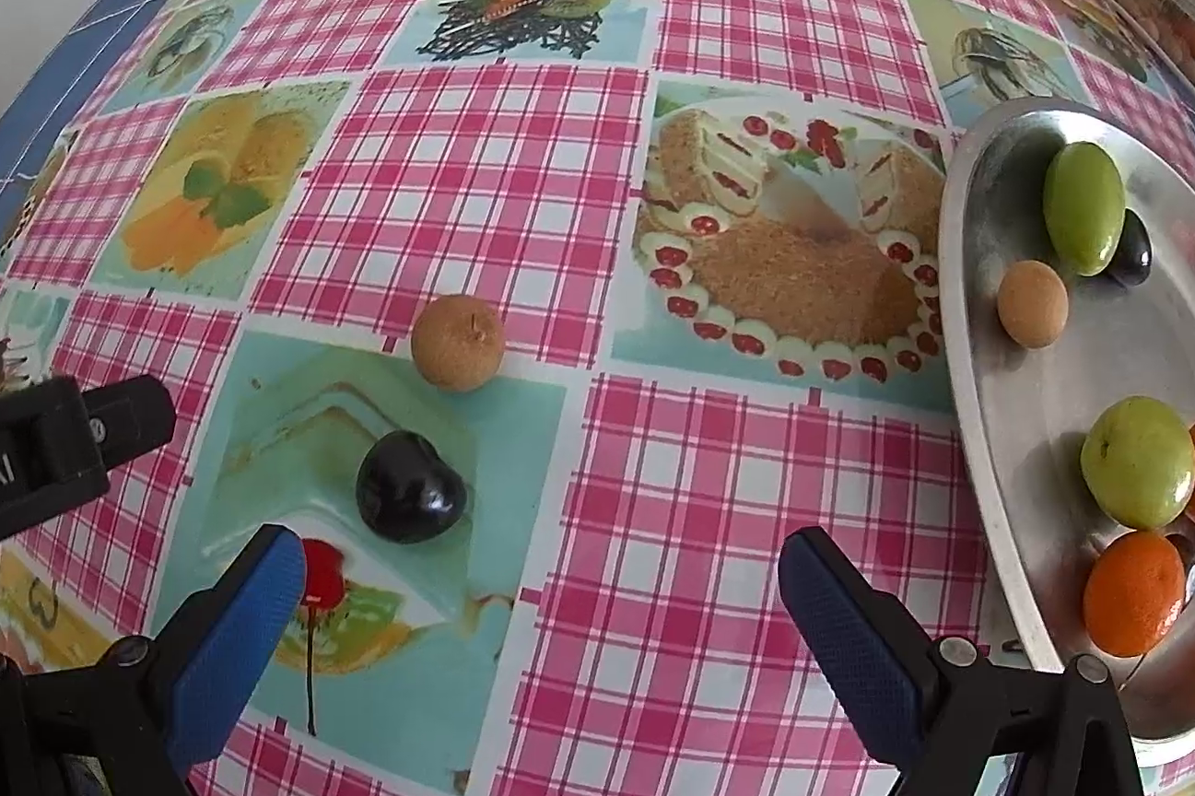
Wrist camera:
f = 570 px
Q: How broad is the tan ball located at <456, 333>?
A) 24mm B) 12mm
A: A) 24mm
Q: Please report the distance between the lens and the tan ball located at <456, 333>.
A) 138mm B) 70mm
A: A) 138mm
